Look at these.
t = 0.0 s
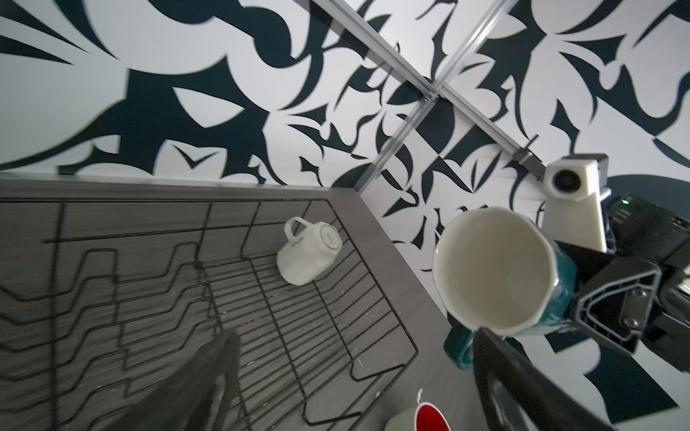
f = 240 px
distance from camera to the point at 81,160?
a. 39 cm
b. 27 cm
a
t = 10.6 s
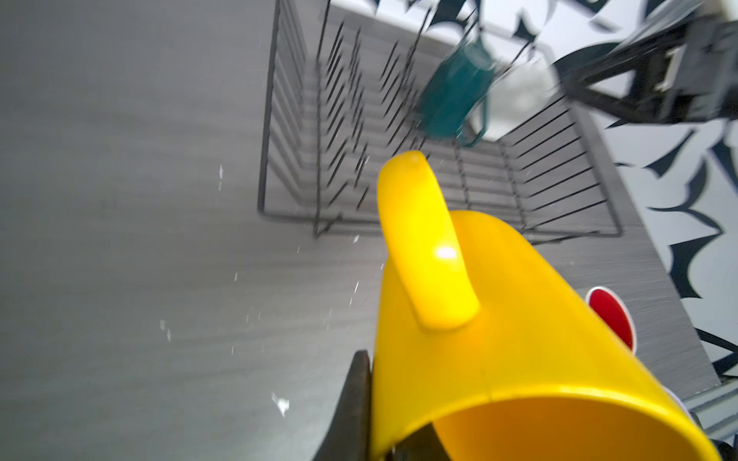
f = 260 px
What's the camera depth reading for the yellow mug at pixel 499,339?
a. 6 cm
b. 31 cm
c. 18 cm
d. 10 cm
a
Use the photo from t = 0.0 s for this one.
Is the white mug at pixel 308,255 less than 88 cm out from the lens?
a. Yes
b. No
a
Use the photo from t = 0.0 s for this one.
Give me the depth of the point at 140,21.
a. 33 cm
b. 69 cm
a
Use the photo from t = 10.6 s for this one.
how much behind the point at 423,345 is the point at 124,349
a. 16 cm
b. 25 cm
a
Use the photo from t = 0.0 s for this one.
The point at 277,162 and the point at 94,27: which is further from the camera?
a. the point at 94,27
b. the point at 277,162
b
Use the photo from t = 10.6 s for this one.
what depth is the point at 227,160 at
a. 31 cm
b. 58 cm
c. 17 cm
a
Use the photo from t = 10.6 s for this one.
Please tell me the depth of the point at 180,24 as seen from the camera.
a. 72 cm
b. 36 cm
b
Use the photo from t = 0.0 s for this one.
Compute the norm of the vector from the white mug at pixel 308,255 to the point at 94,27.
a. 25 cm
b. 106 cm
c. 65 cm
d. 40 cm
d
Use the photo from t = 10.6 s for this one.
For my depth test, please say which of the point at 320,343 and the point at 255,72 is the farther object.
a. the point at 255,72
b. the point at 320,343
a
